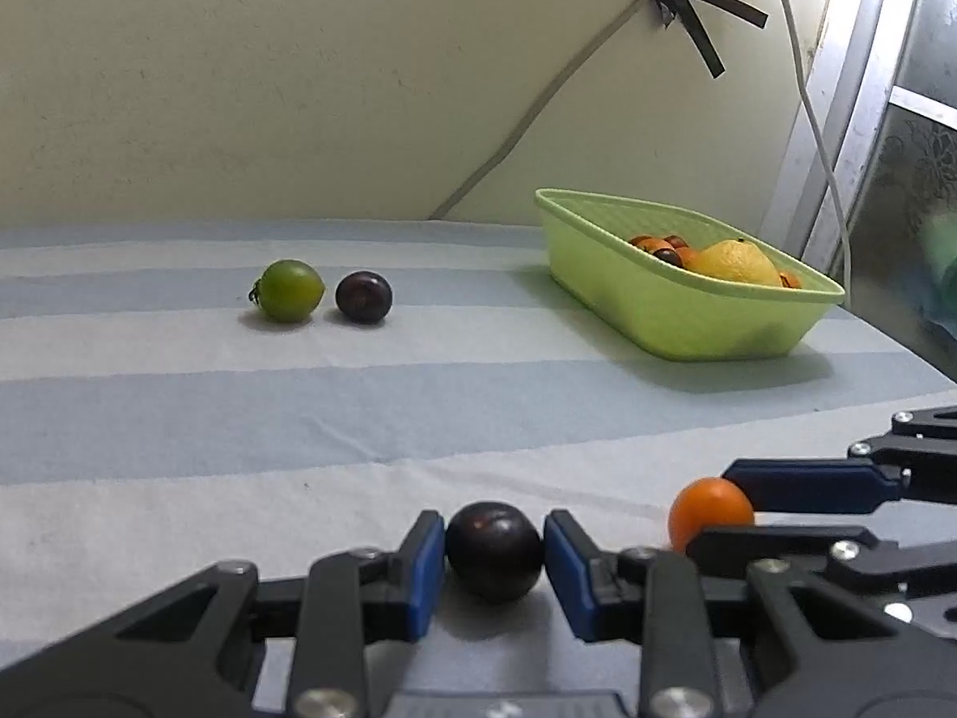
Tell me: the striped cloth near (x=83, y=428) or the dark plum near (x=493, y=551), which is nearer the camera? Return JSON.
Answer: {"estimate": "dark plum"}
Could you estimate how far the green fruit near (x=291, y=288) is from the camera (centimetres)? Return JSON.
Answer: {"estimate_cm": 26}
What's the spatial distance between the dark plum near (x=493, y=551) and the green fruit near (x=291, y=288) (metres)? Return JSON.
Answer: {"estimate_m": 0.17}
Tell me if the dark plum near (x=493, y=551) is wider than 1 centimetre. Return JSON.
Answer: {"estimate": true}
